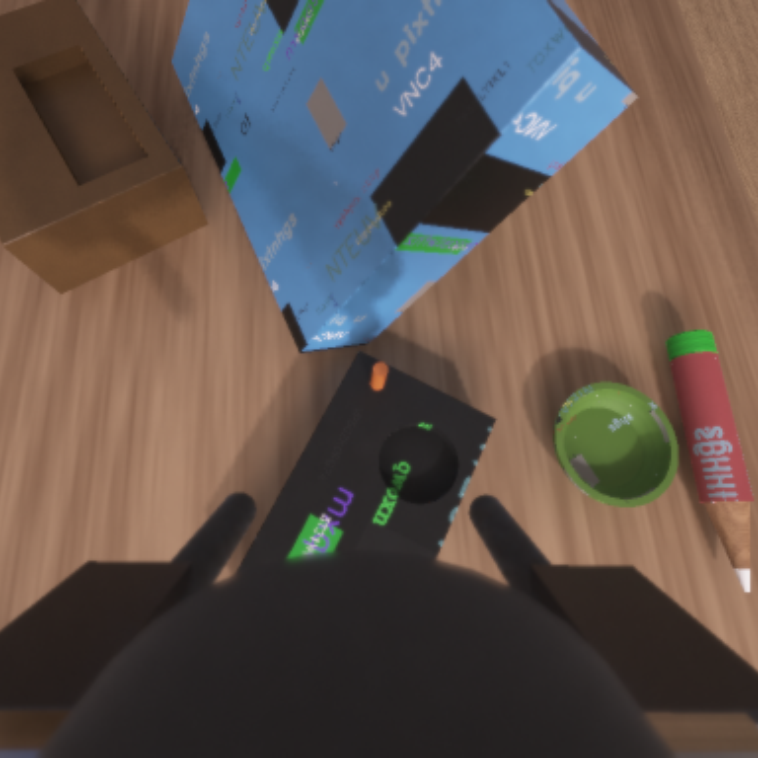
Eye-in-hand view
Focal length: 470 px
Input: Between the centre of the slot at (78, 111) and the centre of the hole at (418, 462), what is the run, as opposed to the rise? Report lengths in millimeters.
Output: roughly 207 mm
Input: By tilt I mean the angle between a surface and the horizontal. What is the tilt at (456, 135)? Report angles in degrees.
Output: roughly 55°
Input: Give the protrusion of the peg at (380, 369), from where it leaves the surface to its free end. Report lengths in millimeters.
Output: roughly 19 mm
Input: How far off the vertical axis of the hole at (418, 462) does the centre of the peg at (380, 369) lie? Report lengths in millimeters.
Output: roughly 36 mm
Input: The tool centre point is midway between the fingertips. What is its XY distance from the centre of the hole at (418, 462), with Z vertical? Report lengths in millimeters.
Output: roughly 30 mm
